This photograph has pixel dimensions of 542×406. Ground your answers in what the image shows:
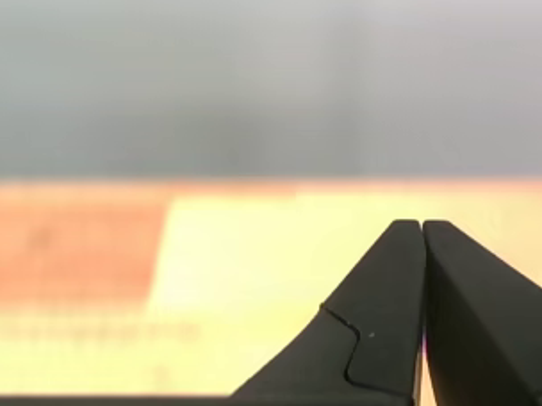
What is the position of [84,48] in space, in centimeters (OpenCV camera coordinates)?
(-27.2, -22.8, 105.7)

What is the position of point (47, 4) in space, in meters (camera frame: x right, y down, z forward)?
(-0.311, -0.279, 1.003)

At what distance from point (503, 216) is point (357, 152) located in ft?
2.409

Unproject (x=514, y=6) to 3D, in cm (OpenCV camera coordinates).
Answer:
(34.0, -27.5, 93.3)

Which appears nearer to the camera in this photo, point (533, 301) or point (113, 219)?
point (533, 301)

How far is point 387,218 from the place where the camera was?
0.449 m

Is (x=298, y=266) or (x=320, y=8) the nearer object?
(x=298, y=266)

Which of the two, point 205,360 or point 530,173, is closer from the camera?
point 205,360

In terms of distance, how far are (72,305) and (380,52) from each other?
2.311 feet

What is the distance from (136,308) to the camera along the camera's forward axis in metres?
0.424

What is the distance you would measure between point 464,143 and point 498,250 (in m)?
0.742

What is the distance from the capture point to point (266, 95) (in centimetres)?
109.8

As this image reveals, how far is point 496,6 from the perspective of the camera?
936 millimetres

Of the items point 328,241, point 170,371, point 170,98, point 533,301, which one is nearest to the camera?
point 533,301

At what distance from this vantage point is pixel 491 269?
85 mm

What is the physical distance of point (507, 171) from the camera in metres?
1.168

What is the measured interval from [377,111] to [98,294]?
745mm

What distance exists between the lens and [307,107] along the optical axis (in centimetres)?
111.0

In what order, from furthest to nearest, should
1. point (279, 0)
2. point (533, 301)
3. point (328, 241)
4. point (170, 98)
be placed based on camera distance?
1. point (170, 98)
2. point (279, 0)
3. point (328, 241)
4. point (533, 301)

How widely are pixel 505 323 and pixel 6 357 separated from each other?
1.265ft

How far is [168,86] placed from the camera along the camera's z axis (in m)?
1.098

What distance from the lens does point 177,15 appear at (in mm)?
999

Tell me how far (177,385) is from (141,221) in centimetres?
11.7
